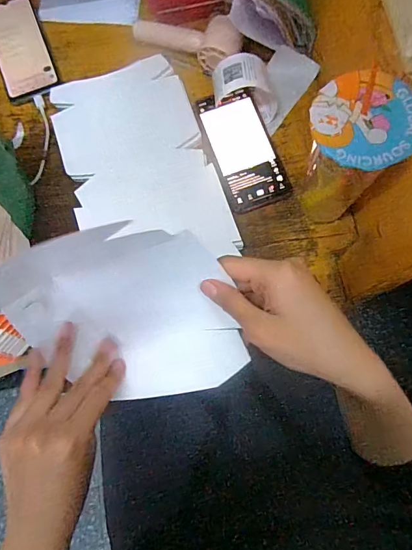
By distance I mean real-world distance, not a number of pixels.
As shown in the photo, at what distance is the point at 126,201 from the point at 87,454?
0.30m

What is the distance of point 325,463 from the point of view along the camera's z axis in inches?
14.75

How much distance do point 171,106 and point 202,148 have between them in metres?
0.07

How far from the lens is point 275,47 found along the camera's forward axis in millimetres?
519

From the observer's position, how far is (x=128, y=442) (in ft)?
1.23

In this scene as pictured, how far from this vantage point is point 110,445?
37.5cm

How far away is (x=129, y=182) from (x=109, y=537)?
1.251ft

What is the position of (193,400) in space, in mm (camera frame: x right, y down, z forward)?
(-12, 127, 405)

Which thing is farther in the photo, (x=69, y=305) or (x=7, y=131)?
(x=7, y=131)

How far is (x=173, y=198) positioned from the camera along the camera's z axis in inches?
19.48

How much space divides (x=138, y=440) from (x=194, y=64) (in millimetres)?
477

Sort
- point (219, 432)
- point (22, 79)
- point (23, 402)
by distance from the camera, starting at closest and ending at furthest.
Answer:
point (23, 402), point (219, 432), point (22, 79)

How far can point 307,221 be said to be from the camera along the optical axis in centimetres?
49.4

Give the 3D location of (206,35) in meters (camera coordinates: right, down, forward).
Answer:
(0.001, -0.309, 0.514)

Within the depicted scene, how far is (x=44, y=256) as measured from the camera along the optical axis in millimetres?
323

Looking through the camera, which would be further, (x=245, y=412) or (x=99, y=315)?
(x=245, y=412)

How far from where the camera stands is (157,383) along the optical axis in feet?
1.17

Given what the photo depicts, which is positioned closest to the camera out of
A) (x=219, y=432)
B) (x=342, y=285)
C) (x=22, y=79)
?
(x=219, y=432)

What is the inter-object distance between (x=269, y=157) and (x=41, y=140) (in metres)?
0.30

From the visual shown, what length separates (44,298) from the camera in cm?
31.7

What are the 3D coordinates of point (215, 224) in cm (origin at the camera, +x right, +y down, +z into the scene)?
(1.2, -6.1, 48.7)

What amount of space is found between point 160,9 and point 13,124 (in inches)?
10.38

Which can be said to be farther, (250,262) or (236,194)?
(236,194)
